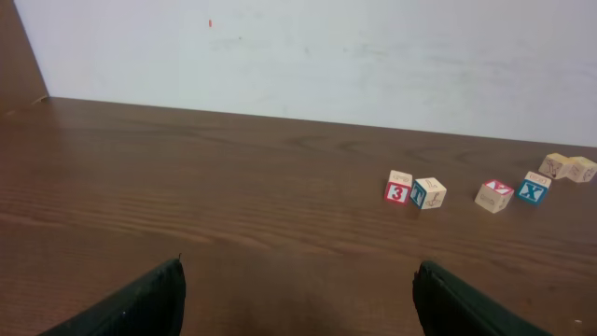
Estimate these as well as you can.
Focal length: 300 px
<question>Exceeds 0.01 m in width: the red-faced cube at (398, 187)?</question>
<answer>yes</answer>
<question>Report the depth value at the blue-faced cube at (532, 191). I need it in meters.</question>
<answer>0.414</answer>
